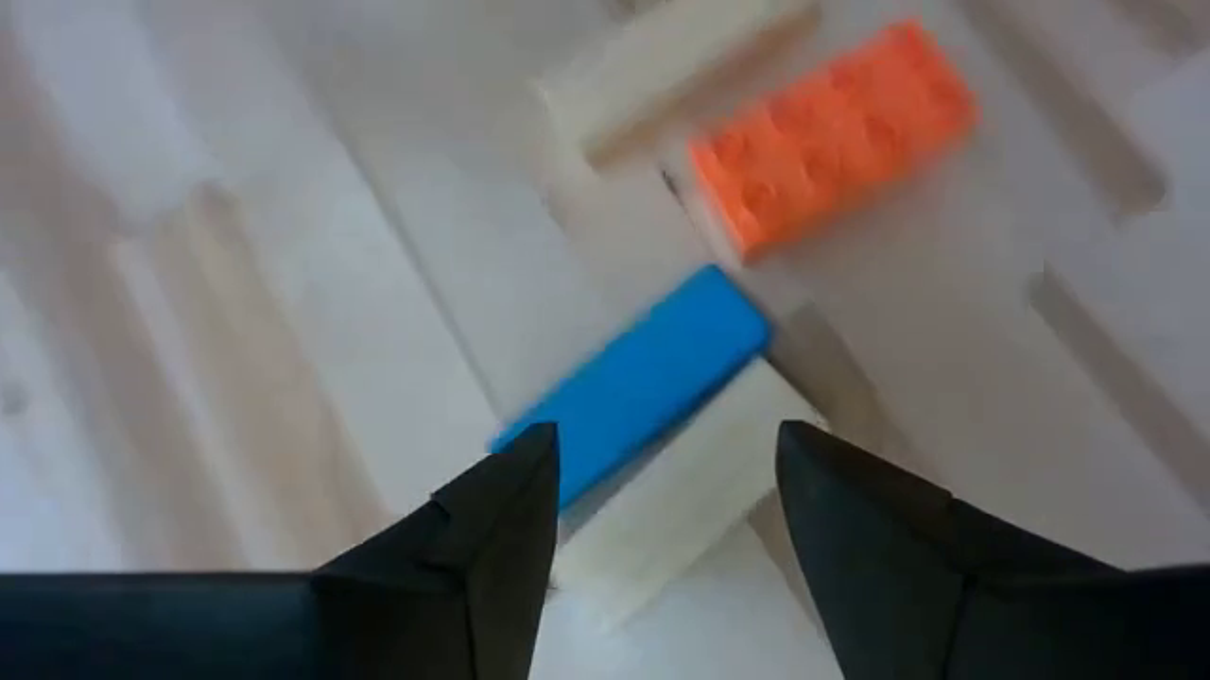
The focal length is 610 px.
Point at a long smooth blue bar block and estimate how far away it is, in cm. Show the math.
Pixel: (636, 384)
Endpoints: (601, 351), (667, 431)
Apparent size = √((667 − 601)² + (431 − 351)²) = 104 px
Physical size ≈ 2.6 cm
Depth = focal length × physical size ÷ apparent size = 610 × 2.6 ÷ 104 = 15.2 cm
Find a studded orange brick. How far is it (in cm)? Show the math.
Pixel: (830, 135)
Endpoints: (711, 210), (953, 69)
Apparent size = √((953 − 711)² + (210 − 69)²) = 280 px
Physical size ≈ 6.8 cm
Depth = focal length × physical size ÷ apparent size = 610 × 6.8 ÷ 280 = 14.8 cm
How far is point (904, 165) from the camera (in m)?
0.148
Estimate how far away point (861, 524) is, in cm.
7.7
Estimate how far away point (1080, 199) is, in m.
0.156
